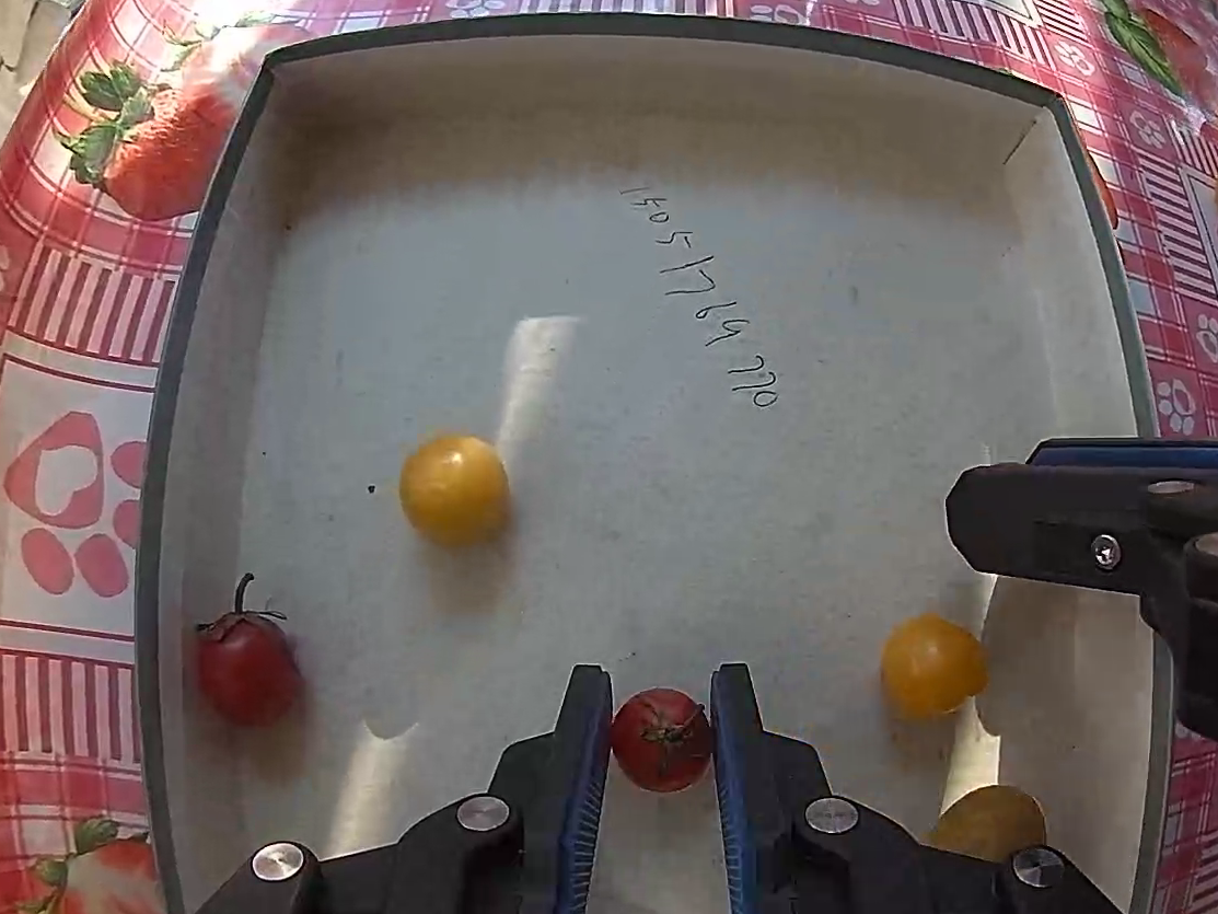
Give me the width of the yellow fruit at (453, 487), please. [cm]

2.1 centimetres

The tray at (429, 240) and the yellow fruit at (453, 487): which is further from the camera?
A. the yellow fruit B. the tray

B

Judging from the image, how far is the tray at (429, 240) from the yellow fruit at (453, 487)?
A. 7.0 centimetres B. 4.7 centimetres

A

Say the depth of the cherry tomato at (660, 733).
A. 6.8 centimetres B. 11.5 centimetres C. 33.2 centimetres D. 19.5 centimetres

B

